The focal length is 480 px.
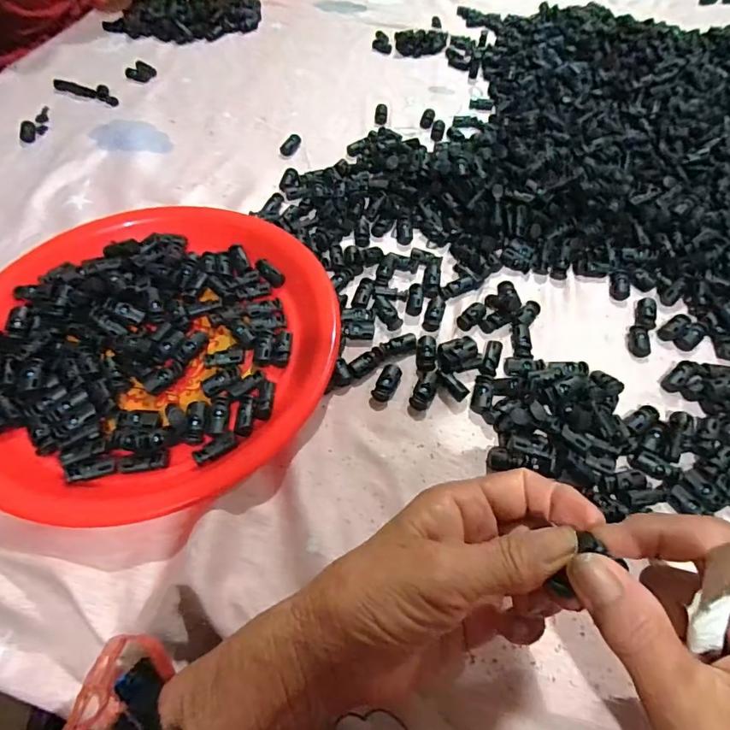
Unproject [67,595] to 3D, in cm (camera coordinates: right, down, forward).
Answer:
(-16.3, 12.6, 26.3)

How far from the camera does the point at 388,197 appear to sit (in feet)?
1.459

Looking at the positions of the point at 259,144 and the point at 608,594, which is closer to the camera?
the point at 608,594

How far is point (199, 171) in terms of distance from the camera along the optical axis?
18.82 inches

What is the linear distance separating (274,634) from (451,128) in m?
0.509

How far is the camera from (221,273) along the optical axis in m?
0.385

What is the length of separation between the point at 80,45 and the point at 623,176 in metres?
0.659

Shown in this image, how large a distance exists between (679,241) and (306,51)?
1.671ft

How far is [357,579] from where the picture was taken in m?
0.193

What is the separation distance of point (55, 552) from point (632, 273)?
454mm

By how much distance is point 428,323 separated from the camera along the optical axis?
14.49 inches

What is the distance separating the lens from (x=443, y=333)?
370 mm

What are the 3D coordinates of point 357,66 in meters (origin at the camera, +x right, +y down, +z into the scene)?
(-0.009, -0.378, 0.611)

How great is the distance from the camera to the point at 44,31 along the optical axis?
696 mm

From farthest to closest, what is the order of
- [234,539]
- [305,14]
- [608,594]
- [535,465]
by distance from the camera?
[305,14] > [535,465] > [234,539] > [608,594]

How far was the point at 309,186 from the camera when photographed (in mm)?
456

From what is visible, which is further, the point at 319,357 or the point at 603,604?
the point at 319,357

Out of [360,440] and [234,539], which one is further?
[360,440]

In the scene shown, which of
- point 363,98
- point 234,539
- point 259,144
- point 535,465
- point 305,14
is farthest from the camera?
point 305,14

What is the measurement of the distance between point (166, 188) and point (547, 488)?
0.421 meters

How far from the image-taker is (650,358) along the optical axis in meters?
0.358

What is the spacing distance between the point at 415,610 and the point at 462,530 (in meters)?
0.045

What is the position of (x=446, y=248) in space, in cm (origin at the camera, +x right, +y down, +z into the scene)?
(7.1, -10.2, 42.3)
